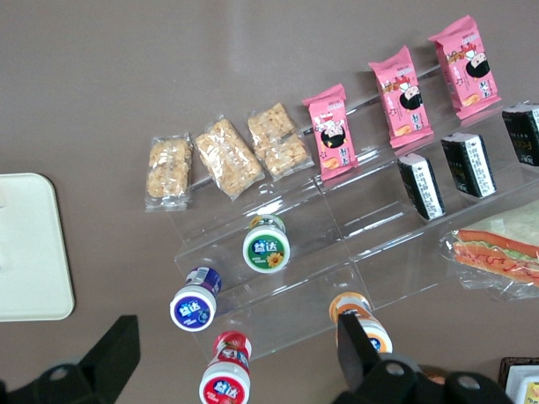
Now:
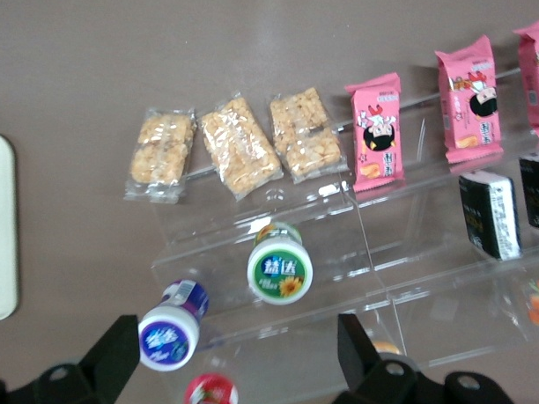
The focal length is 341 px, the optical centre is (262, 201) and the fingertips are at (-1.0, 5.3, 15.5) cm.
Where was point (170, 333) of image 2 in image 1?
[195, 304]
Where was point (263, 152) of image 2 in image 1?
[247, 161]
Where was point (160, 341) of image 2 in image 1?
[189, 311]
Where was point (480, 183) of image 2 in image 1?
[407, 164]
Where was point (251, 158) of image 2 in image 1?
[238, 167]
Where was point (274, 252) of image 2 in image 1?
[259, 237]
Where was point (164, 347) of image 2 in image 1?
[192, 314]
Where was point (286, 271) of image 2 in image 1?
[270, 249]
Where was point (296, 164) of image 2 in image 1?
[273, 166]
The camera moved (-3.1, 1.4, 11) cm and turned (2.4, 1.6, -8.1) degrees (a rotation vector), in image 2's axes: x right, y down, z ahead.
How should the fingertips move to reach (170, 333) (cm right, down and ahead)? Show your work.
Match in image 1: (195, 304)
Lens distortion: small
Corrected for the turn = (195, 304) rotated by (-2.4, -1.6, 8.1) degrees = (169, 309)
Parallax in y = 309 - 333 = -24 px
Pixels from centre = 309 - 201 = 108 px
Depth = (focal length * move down - pixels from centre * move ahead) / parallax = (341 * 1.4 - 108 * 11) / (-24) = (477.4 - 1188) / (-24) = -710.6 / (-24) = 29.6 cm
Right of the camera = (x - centre x) * depth / focal length = (170 - 262) * 29.6 / 341 = -8.0 cm
Down from the camera = (y - centre y) * depth / focal length = (333 - 201) * 29.6 / 341 = 11.5 cm
From the fingertips = (right, down, depth) - fingertips = (-8.0, 11.5, 29.6) - (-1.0, 5.3, 15.5) = (-7.0, 6.2, 14.1) cm
If I closed now, would that point be between the fingertips? no
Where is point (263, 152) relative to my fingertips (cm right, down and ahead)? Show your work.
Match in image 1: (247, 161)
Lens distortion: small
Corrected for the turn = (247, 161) rotated by (-2.4, -1.6, 8.1) degrees = (242, 173)
Parallax in x = 242 - 263 = -21 px
Pixels from centre = 242 - 262 = -20 px
Depth = (focal length * move right - pixels from centre * move ahead) / parallax = (341 * (-3.1) - (-20) * 11) / (-21) = (-1057.1 - (-220)) / (-21) = -837.1 / (-21) = 39.9 cm
Right of the camera = (x - centre x) * depth / focal length = (263 - 262) * 39.9 / 341 = 0.1 cm
Down from the camera = (y - centre y) * depth / focal length = (152 - 201) * 39.9 / 341 = -5.7 cm
From the fingertips = (right, down, depth) - fingertips = (0.1, -5.7, 39.9) - (-1.0, 5.3, 15.5) = (1.1, -11.0, 24.4) cm
If I closed now, would that point be between the fingertips? no
